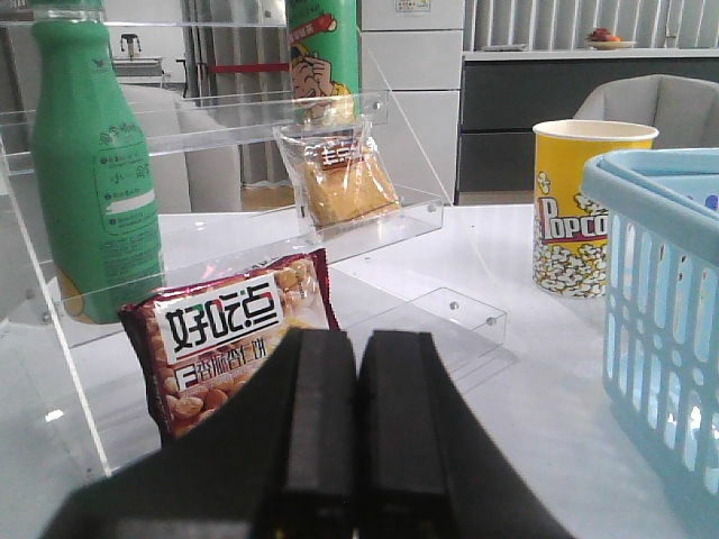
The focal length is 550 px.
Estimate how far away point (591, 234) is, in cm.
57.3
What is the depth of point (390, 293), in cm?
63.0
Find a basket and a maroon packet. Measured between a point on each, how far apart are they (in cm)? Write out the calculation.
Basket: at (657, 193), depth ~ 30.7 cm
Maroon packet: at (200, 337), depth ~ 33.4 cm
Gap across the image ~ 27.4 cm
Depth gap = 33.4 - 30.7 = 2.7 cm
Straight-line distance = sqrt(gap across the image**2 + depth gap**2) = sqrt(27.4**2 + 2.7**2) = 27.5 cm
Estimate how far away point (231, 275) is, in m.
0.362
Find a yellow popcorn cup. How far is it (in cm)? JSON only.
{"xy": [570, 224], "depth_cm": 57.7}
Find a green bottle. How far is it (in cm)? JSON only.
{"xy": [88, 145], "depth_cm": 31.9}
